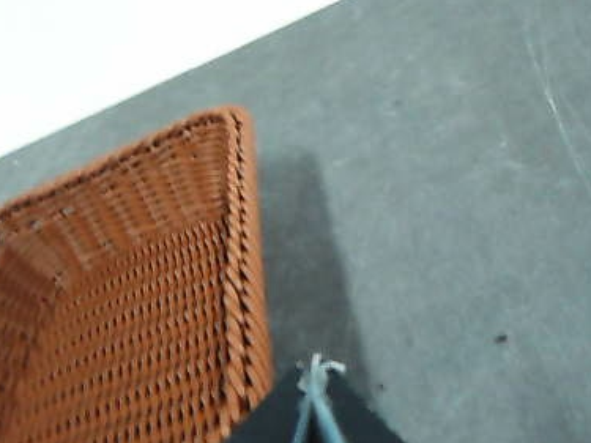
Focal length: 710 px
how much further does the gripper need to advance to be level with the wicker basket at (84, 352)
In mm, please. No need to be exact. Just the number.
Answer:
225
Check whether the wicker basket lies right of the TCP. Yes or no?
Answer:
No.
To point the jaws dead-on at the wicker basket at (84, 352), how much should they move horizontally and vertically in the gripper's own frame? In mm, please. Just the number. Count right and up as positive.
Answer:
-128, -123
